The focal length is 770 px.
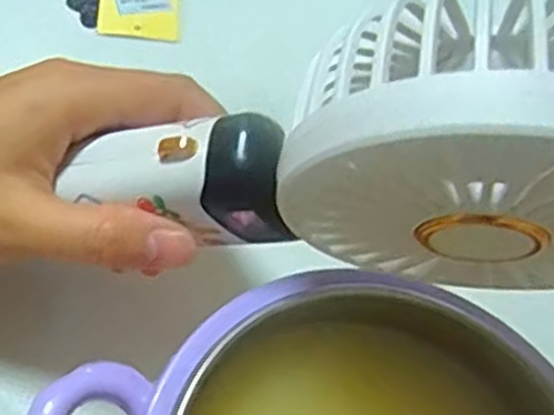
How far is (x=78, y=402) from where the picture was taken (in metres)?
0.20

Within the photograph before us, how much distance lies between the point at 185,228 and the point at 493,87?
0.10m

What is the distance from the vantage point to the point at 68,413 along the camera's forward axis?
0.20m

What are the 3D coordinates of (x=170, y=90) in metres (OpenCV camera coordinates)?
(-0.033, -0.036, 0.234)

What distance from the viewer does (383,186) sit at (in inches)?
6.86

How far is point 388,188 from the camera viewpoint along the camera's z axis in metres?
0.17

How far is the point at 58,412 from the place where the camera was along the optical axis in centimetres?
19.5

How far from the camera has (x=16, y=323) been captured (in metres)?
0.28

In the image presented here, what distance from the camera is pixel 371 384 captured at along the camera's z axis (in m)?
0.24

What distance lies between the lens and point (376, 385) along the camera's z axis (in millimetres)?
237

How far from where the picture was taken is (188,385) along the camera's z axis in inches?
7.96

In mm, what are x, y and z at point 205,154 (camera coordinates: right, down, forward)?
(-19, -14, 205)

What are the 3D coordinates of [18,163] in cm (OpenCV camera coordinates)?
(-7.5, -1.3, 21.5)
